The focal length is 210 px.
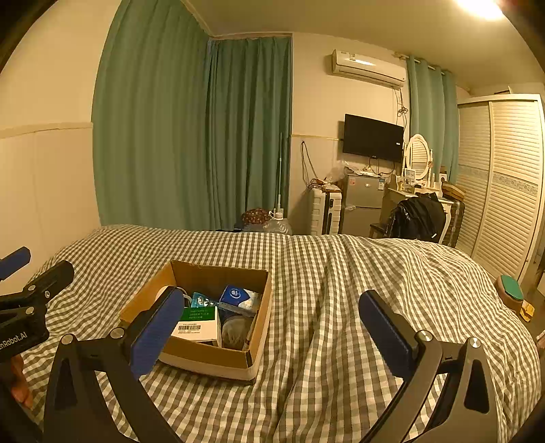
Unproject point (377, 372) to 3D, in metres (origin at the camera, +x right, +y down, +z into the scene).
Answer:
(0.127, 0.173, 0.185)

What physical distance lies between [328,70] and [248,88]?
92.2 cm

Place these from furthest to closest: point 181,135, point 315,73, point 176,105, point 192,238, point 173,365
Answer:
point 315,73
point 181,135
point 176,105
point 192,238
point 173,365

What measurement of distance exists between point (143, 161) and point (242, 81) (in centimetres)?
156.0

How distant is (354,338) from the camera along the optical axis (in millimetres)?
273

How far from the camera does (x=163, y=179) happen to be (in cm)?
133.8

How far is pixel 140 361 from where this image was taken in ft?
0.193

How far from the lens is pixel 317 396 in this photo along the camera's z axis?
20.4 centimetres

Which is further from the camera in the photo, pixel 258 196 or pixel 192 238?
pixel 258 196

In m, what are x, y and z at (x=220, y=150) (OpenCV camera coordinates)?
(-0.570, -0.873, 2.185)

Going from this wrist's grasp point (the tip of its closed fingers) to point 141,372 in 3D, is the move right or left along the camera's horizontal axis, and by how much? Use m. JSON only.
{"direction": "left", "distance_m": 0.053}

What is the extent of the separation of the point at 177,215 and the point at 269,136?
1.276 m

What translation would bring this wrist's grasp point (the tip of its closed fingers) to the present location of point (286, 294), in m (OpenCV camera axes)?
(0.031, 0.107, 0.314)

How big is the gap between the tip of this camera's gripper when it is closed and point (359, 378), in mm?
189

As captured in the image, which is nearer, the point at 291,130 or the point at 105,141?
the point at 105,141

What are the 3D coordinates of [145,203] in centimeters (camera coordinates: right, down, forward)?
(-80.9, -16.3, 116.9)

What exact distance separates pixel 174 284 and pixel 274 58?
8.088ft

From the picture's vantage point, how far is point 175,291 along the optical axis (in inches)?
3.85

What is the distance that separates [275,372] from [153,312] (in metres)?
0.270

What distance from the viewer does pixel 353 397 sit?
6.67 inches

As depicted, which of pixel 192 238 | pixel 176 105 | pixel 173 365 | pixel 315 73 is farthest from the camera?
pixel 315 73

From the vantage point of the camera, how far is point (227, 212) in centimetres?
242.5

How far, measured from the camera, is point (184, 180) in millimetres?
1684

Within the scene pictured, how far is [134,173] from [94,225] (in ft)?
1.464

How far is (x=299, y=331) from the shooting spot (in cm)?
35.0

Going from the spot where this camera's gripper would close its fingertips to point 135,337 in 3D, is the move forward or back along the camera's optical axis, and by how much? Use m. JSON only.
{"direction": "back", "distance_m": 0.068}

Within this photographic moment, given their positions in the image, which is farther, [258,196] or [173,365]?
[258,196]
